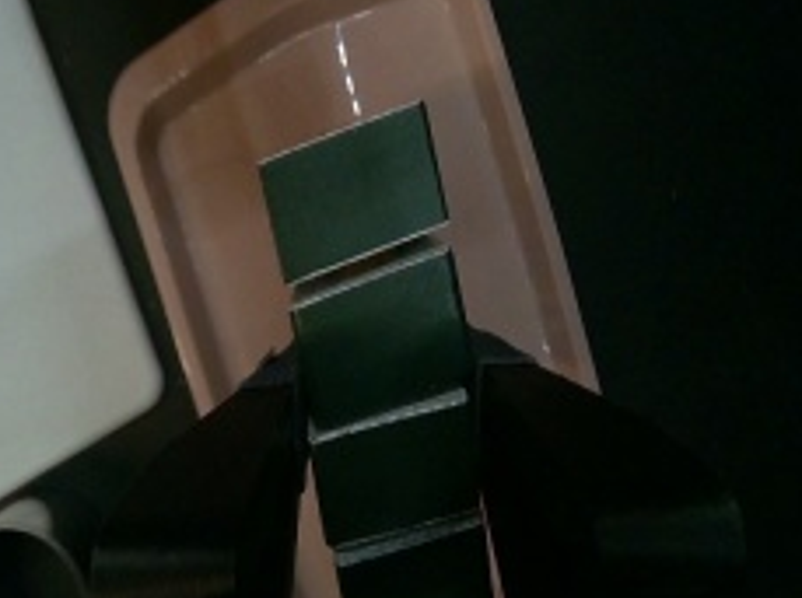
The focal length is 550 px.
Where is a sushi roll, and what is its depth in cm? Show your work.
Position in the image: (372, 215)
Endpoints: (302, 392), (474, 362)
Apparent span = √((474 − 302)² + (392 − 362)²) = 175 px
Actual span ≈ 3.6 cm
Distance = focal length × actual span / apparent span = 550 × 3.6 / 175 = 11.3 cm
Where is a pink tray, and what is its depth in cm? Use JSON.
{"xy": [257, 57], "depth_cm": 21.1}
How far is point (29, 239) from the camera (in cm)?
20.4
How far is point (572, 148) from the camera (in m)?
0.228
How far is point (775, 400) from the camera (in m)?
0.243
